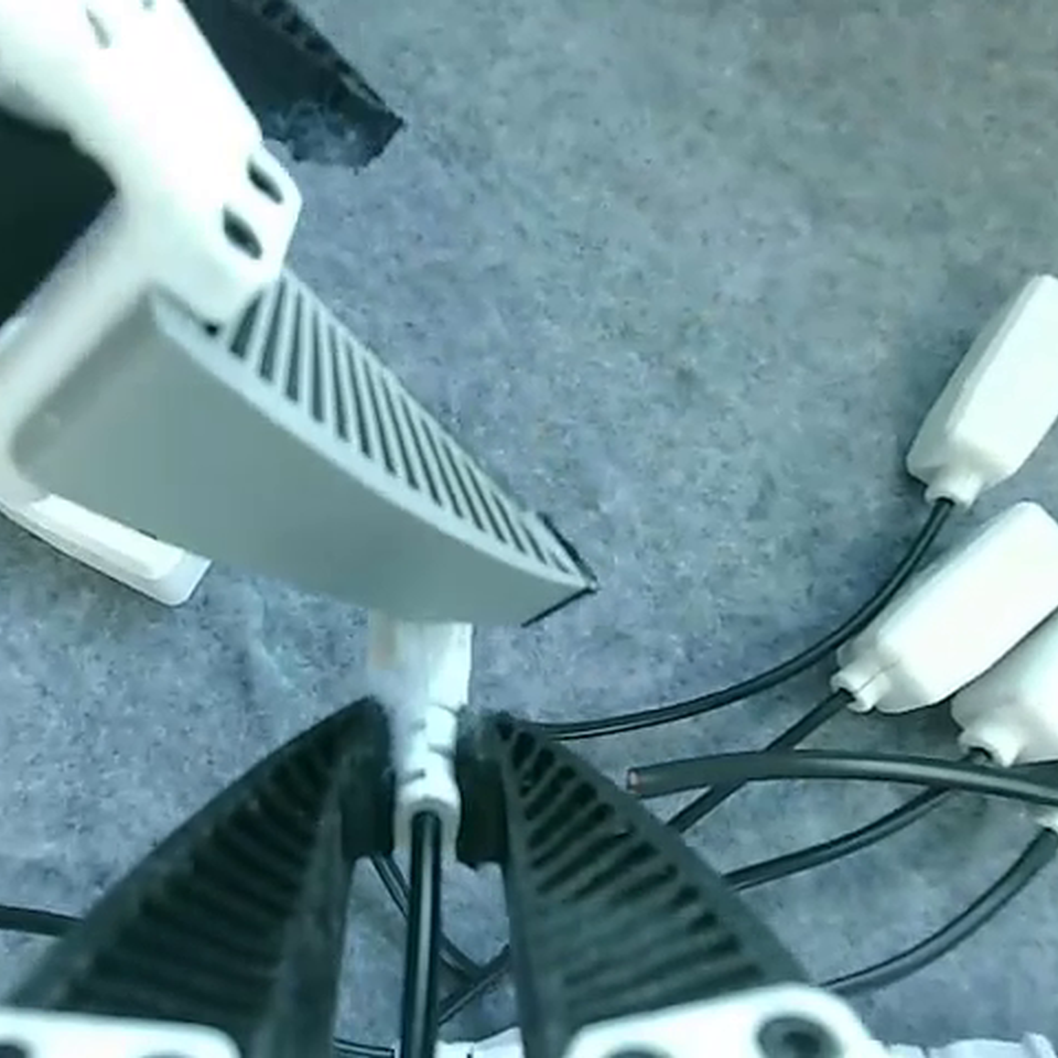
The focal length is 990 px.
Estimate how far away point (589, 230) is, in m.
0.274
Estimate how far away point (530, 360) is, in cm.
25.7
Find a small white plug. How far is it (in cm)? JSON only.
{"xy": [966, 611], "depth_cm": 20.3}
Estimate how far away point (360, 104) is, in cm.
15.4
